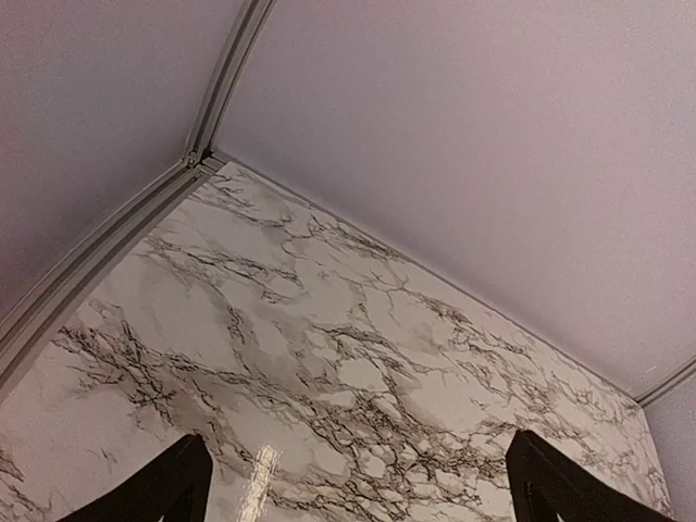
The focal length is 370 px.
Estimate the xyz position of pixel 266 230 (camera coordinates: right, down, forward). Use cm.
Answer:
(-10.9, -4.8, 44.7)

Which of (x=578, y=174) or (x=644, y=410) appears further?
(x=644, y=410)

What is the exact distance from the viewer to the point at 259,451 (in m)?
0.258

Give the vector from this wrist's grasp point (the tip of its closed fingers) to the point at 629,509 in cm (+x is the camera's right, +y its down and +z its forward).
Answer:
(5.3, -0.6, -4.6)

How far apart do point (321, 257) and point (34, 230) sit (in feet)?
1.084

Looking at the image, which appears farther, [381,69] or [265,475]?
[381,69]

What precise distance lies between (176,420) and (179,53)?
36.4 centimetres

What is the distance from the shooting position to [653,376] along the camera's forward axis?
710 mm

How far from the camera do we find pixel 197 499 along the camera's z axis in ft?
0.269

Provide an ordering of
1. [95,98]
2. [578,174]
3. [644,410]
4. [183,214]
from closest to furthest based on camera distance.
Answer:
[95,98] < [183,214] < [578,174] < [644,410]

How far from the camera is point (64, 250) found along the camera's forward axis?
0.277 meters

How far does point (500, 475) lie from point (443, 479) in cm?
9.4

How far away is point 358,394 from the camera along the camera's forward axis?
0.348 metres

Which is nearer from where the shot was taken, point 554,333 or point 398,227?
point 398,227

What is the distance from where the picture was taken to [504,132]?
0.465 m

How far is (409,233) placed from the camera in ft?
1.908

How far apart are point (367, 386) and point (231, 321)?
5.89 inches

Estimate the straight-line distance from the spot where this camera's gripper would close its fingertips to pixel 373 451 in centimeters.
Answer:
24.6

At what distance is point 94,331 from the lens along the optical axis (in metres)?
0.246

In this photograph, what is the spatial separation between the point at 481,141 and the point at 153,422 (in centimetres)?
50.7

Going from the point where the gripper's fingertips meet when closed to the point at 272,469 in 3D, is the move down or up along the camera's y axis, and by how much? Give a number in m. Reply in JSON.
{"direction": "down", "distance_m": 0.103}

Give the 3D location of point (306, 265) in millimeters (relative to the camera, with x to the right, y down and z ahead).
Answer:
(-58, -3, 438)

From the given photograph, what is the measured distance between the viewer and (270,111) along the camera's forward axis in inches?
19.41

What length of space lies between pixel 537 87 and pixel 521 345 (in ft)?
1.360

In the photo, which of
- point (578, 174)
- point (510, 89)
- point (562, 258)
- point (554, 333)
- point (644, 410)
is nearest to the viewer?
point (510, 89)

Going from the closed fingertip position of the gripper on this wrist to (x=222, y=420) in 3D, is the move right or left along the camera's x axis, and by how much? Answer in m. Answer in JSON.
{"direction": "left", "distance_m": 0.106}

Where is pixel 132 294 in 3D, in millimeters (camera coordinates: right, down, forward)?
(-201, 23, 290)
